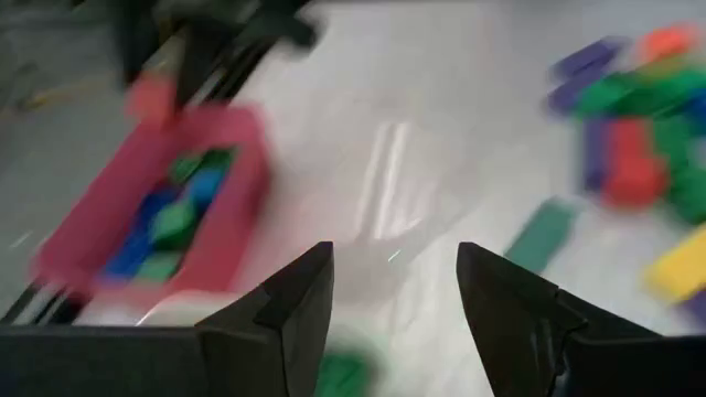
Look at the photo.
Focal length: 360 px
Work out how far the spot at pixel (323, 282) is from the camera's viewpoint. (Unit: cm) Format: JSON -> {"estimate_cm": 8.7}
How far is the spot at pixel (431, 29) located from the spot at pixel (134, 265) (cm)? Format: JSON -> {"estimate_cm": 46.2}
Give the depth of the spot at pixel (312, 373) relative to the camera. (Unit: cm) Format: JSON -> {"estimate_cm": 8.2}
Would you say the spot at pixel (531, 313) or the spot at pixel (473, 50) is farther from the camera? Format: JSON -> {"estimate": "spot at pixel (473, 50)"}
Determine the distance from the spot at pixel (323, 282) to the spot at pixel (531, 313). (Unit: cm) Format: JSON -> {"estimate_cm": 4.5}
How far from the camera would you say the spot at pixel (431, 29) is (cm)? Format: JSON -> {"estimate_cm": 49.9}
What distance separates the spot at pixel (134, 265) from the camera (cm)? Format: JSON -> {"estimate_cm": 28.2}
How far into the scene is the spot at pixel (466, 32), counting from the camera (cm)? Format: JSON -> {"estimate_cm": 47.9}
